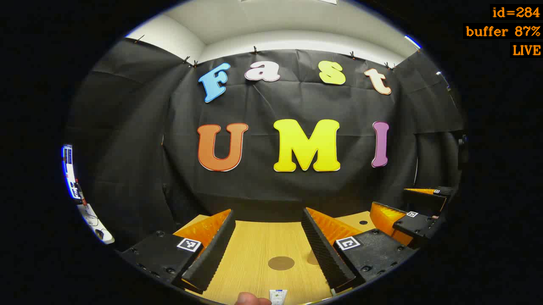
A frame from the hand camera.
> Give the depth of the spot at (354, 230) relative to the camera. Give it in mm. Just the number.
81
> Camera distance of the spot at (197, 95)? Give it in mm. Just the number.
671
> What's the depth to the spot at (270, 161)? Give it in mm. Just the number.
627
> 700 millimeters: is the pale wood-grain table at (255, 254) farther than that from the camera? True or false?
false
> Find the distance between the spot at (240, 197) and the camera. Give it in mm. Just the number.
608
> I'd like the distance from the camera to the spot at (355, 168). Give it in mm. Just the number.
614
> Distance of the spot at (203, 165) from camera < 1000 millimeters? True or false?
true
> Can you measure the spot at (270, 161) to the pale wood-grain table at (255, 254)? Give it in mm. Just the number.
460
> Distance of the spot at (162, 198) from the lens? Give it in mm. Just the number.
559
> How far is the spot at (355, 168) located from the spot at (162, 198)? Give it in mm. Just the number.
1088
